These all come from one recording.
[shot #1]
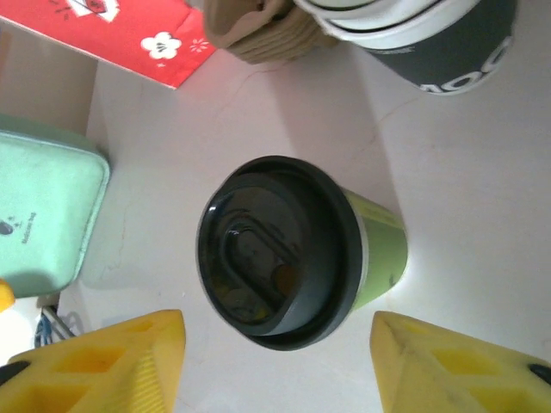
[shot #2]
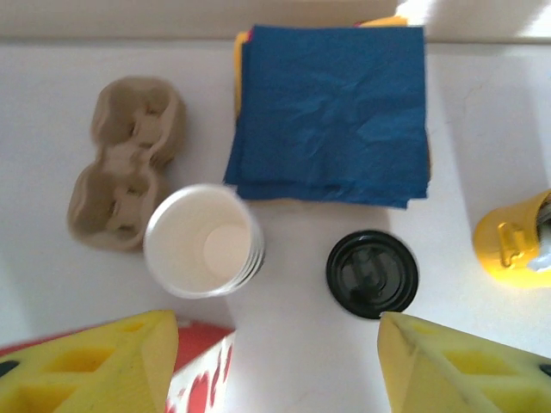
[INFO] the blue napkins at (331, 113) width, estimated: 0.21 m
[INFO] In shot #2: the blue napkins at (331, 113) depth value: 0.38 m
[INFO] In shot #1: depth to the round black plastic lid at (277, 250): 0.14 m
